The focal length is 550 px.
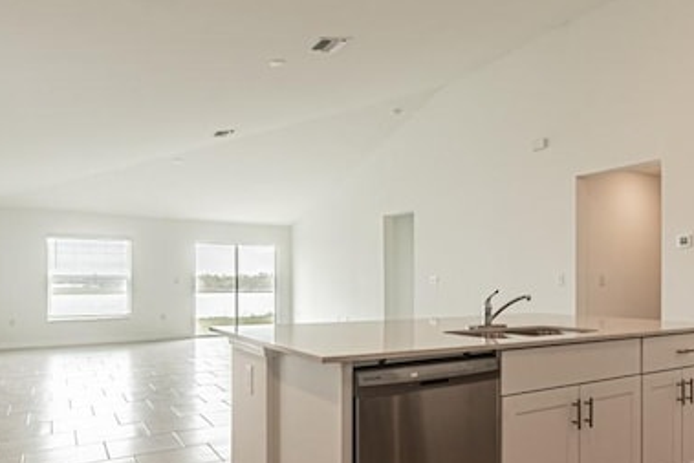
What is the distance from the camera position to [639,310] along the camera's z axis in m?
5.51

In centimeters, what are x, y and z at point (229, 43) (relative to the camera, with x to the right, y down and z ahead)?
(-76, -125, 404)

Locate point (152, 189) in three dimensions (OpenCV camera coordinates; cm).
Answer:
(-313, -64, 977)

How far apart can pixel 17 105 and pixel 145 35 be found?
1.62 m

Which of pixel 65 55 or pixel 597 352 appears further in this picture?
pixel 65 55

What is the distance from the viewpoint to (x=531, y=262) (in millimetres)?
5610

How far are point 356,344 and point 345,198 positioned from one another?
26.2ft

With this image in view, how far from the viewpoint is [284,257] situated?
1238 centimetres

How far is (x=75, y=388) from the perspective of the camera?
19.5 feet

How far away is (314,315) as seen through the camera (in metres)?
11.0

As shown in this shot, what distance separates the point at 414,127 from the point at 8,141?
15.2ft

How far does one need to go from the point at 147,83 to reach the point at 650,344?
13.0 ft

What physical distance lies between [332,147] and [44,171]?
3675 millimetres

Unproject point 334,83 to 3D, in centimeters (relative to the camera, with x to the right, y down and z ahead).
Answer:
(-9, -138, 551)

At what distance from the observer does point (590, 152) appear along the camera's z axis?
504 cm

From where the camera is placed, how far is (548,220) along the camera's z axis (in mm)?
5437

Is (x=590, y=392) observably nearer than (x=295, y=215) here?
Yes

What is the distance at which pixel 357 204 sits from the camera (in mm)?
9391

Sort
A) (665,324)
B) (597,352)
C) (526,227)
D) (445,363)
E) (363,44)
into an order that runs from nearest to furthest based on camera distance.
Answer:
(445,363) < (597,352) < (665,324) < (363,44) < (526,227)

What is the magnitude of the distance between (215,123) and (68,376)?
11.2ft

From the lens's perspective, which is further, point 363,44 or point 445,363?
point 363,44

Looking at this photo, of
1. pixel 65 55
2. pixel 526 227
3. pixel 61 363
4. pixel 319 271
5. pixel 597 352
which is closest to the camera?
pixel 597 352

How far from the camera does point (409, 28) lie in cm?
444
